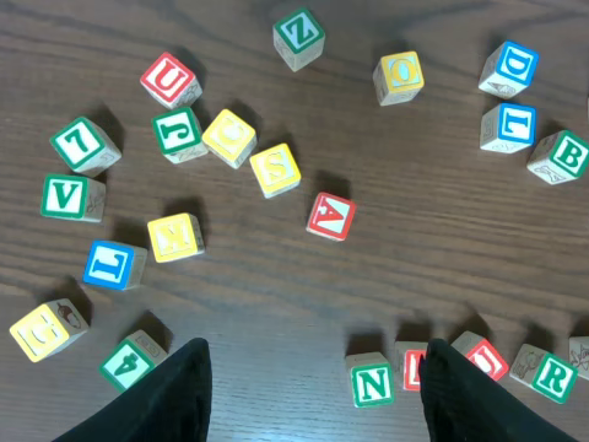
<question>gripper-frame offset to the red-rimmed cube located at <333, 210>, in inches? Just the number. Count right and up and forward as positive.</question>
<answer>(+0.6, -2.0, +7.8)</answer>
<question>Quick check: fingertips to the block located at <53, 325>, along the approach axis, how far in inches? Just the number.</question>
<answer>5.6</answer>
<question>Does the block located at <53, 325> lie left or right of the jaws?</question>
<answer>left</answer>
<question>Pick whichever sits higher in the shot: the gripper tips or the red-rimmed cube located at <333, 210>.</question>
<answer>the red-rimmed cube located at <333, 210></answer>
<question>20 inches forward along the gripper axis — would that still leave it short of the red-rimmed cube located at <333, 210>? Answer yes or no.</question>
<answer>no</answer>
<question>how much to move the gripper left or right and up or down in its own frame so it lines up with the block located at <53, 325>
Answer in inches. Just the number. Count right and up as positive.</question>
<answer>(-7.1, -4.5)</answer>
